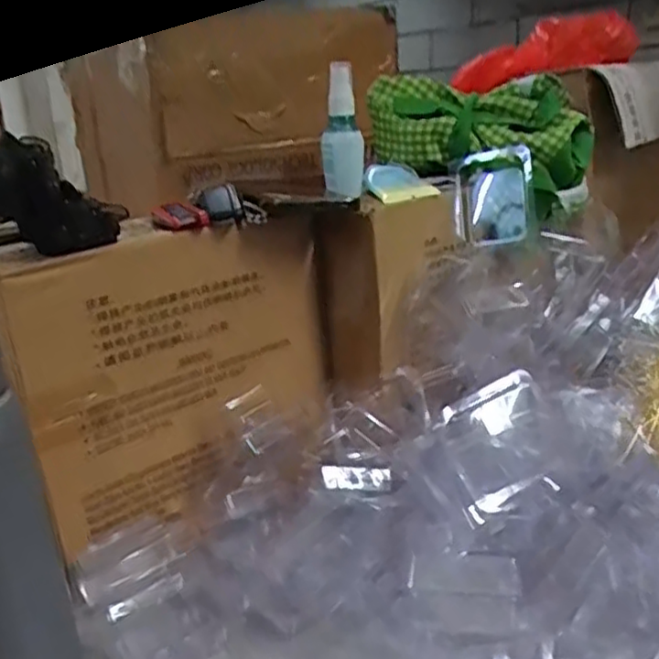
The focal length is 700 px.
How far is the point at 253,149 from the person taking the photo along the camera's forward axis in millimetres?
793

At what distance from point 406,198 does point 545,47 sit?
11.55 inches

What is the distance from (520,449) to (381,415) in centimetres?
16.4

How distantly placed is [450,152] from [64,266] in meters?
0.380

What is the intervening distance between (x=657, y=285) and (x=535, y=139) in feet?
0.603

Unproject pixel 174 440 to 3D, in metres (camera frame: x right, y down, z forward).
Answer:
(-0.133, 0.095, 0.599)

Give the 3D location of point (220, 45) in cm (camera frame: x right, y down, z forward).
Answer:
(-12.2, -31.6, 78.1)

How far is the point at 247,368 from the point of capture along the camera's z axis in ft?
2.079

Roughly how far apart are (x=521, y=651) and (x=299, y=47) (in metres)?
0.634

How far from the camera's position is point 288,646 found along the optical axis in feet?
1.623

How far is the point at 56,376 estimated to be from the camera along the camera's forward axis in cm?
51.9

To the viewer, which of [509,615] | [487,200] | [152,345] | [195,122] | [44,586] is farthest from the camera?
[195,122]

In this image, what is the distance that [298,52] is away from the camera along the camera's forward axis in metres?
0.779

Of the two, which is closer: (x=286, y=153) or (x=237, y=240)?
(x=237, y=240)

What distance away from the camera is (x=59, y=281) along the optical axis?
20.57 inches

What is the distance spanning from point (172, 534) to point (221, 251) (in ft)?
0.784

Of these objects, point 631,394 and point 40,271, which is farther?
point 40,271

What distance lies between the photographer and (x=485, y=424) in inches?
20.22

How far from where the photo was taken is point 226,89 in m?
0.815

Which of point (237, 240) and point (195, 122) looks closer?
point (237, 240)

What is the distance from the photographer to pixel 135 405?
22.44 inches

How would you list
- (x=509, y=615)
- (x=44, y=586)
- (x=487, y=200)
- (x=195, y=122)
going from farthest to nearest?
(x=195, y=122) > (x=487, y=200) > (x=44, y=586) > (x=509, y=615)

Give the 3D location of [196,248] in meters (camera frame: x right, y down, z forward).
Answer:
(-0.111, -0.068, 0.585)
